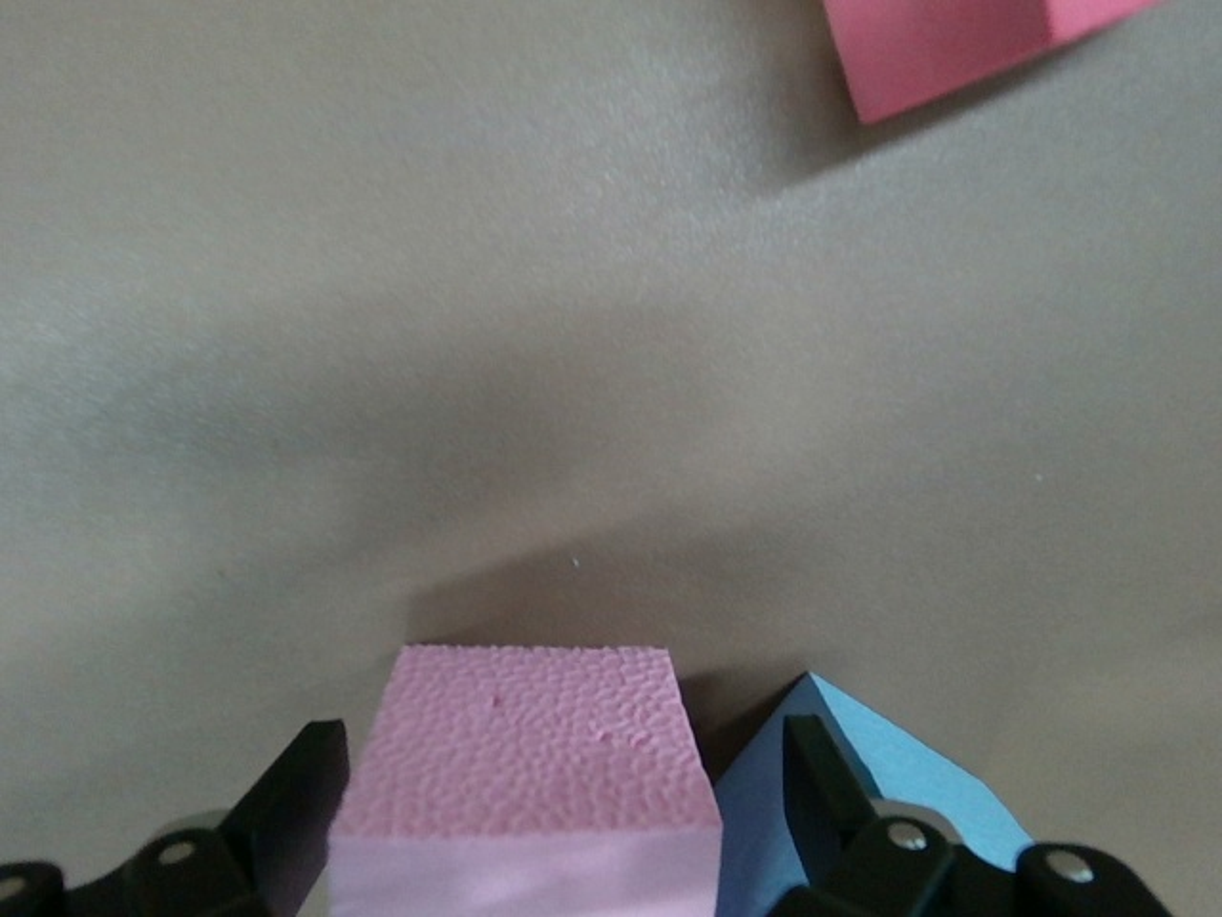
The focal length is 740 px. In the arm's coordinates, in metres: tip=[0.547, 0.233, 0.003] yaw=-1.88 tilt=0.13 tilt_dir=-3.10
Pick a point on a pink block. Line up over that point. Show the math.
Pink block: pixel (526, 767)
Spot straight below the gripper: (567, 711)
Gap right in the picture ≈ -0.006 m
Gap up in the picture ≈ 0.016 m, after correcting for the viewing angle (in raw pixels, the point is below the landing spot)
Picture right, in the arm's axes = (cos(yaw), sin(yaw)) = (cos(-1.88), sin(-1.88)) = (-0.304, -0.953)
Picture up, in the arm's axes = (-sin(yaw), cos(yaw)) = (0.953, -0.304)
Move = gap right * picture right + gap up * picture up = -0.006 * (-0.304, -0.953) + 0.016 * (0.953, -0.304) = (0.017, 0.001) m
Goal = tip + move = (0.547, 0.233) + (0.017, 0.001) = (0.564, 0.234) m
Distance to move = sqrt(0.017^2 + 0.001^2) = 0.017 m
Already lined up (within 0.02 m)? 0.017 < 0.02, so yes
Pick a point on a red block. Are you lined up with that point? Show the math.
Red block: pixel (974, 48)
Spot straight below the gripper: (567, 711)
Gap right in the picture ≈ 0.062 m
Gap up in the picture ≈ 0.129 m
Picture right, in the arm's axes = (cos(yaw), sin(yaw)) = (cos(-1.88), sin(-1.88)) = (-0.304, -0.953)
Picture up, in the arm's axes = (-sin(yaw), cos(yaw)) = (0.953, -0.304)
Move = gap right * picture right + gap up * picture up = 0.062 * (-0.304, -0.953) + 0.129 * (0.953, -0.304) = (0.104, -0.098) m
Goal = tip + move = (0.547, 0.233) + (0.104, -0.098) = (0.651, 0.135) m
Distance to move = sqrt(0.104^2 + (-0.098)^2) = 0.143 m
Lined up (within 0.02 m)? 0.143 >= 0.02, so no
